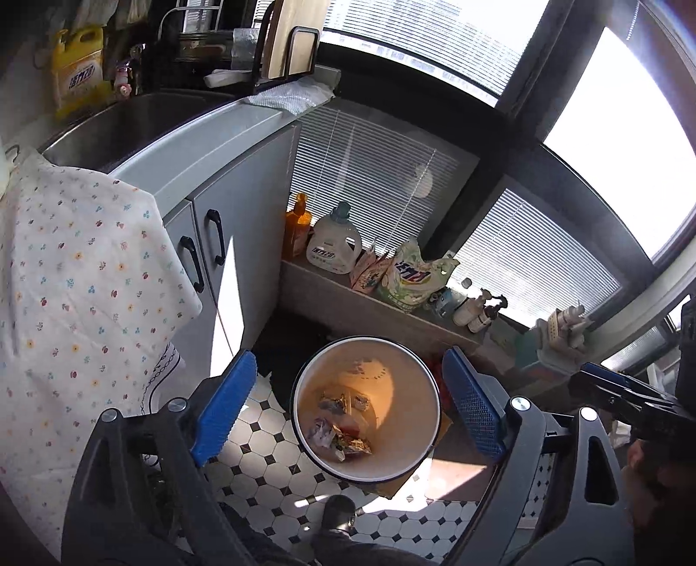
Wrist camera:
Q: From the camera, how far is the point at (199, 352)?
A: 488 mm.
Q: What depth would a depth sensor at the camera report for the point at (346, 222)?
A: 769 mm.
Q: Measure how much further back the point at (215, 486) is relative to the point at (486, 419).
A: 607 mm.
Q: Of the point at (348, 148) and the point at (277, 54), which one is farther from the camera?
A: The point at (348, 148).
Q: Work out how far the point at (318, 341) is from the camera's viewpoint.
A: 1137 mm.
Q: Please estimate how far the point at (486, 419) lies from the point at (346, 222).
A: 731 mm.
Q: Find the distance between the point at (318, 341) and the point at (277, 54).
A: 1044 mm.
